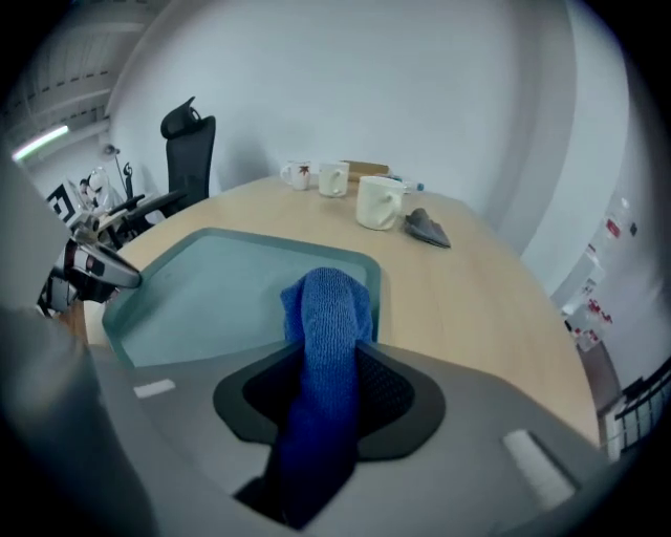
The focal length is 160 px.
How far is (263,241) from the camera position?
0.242m

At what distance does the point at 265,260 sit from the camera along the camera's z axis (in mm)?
211

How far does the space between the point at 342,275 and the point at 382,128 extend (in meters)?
0.810

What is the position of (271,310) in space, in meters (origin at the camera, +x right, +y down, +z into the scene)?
(-0.063, 0.049, 0.151)

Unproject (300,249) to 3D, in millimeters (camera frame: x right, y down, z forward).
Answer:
(-48, -21, 230)

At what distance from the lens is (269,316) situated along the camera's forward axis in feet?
0.479

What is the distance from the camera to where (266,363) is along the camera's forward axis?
0.065 metres

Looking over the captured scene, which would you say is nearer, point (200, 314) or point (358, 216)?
point (200, 314)

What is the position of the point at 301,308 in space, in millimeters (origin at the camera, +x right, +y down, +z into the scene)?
(-22, 32, 107)

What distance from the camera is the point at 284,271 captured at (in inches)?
7.76

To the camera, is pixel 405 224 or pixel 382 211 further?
pixel 405 224

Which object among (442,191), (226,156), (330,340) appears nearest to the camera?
(330,340)

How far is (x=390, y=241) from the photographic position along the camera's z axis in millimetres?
266

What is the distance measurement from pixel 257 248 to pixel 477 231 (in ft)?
1.773

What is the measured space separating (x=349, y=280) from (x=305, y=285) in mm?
34

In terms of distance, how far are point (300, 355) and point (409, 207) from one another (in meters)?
0.478

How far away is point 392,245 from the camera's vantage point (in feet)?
0.842

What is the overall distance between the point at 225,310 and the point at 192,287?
2.87 inches

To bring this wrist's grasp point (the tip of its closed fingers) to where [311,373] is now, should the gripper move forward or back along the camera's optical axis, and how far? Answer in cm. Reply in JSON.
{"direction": "back", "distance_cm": 2.7}

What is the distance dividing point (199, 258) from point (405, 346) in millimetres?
301

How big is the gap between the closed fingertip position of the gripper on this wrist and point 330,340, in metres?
0.019

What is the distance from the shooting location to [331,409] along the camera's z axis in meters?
0.070

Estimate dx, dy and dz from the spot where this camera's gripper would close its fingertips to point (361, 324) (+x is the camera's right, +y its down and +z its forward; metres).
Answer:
(0.028, -0.008, 0.003)

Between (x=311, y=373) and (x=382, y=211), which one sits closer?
(x=311, y=373)

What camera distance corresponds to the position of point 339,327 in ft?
0.312

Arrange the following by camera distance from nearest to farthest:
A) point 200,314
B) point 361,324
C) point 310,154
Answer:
point 361,324
point 200,314
point 310,154

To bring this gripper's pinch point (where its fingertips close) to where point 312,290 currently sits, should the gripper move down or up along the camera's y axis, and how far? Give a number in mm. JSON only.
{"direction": "up", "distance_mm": 34}
